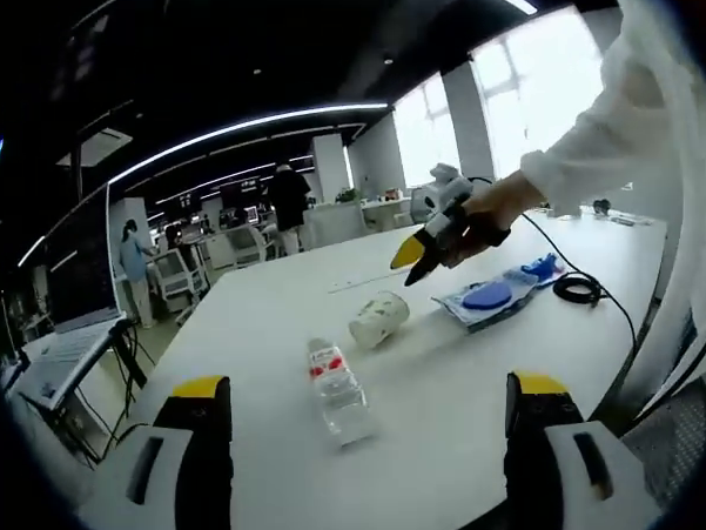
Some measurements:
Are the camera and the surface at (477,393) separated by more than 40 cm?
No.
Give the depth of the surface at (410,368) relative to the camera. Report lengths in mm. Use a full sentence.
In this image, the depth of the surface at (410,368) is roughly 307 mm.
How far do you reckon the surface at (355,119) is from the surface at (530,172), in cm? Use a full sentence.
As the crow flies, the surface at (355,119) to the surface at (530,172) is 594.5 cm.
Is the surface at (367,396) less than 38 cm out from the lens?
Yes.
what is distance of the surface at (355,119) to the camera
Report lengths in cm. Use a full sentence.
The surface at (355,119) has a depth from the camera of 517.6 cm.
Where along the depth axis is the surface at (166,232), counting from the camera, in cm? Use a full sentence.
The z-distance from the camera to the surface at (166,232) is 257.6 cm.
